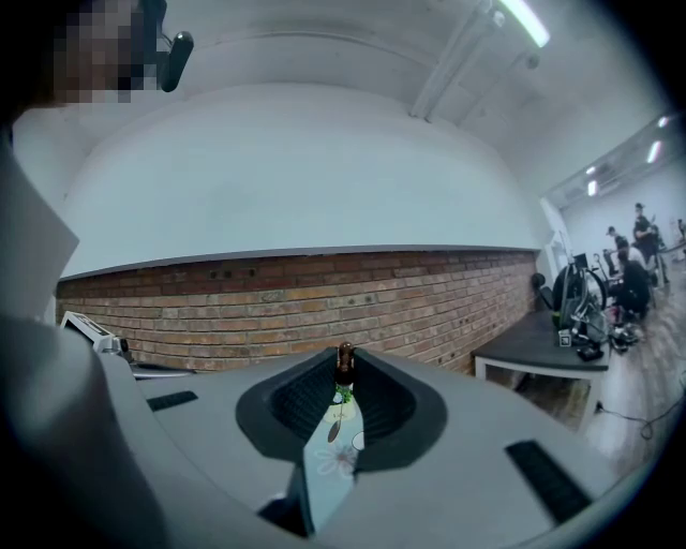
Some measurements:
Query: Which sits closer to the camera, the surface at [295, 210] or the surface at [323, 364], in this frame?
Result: Looks like the surface at [323, 364].
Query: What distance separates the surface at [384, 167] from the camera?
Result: 80.5 cm.
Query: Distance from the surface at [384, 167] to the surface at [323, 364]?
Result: Just about 99.2 cm.
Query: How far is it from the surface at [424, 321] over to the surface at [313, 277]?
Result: Roughly 63.0 cm.
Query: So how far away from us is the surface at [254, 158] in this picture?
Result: Approximately 65.3 cm.
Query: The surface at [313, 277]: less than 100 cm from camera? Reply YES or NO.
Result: YES
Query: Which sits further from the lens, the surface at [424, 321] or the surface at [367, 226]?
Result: I think the surface at [424, 321].
